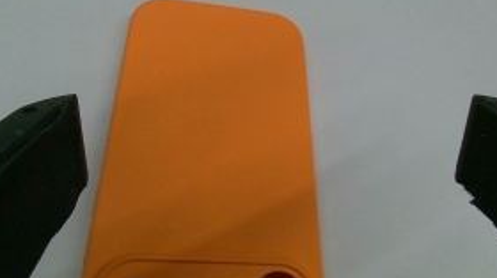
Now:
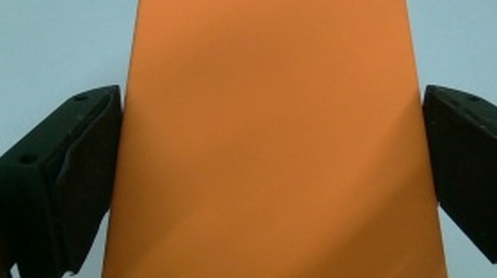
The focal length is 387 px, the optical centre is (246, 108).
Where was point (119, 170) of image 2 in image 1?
moved
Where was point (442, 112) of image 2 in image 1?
on the gripper
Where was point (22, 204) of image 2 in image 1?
on the gripper
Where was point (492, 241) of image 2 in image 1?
on the gripper
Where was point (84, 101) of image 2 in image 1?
on the gripper
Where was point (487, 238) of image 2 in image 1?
on the gripper
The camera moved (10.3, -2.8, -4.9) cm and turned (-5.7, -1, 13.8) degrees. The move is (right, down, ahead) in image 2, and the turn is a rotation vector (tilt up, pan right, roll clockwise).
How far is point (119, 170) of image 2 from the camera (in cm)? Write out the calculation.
Match in image 1: it moved, so can't triangulate
Estimated depth ~ 8.2 cm
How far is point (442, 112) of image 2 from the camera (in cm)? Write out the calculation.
Match in image 1: it moves with the camera, so can't triangulate
Estimated depth ~ 8.4 cm
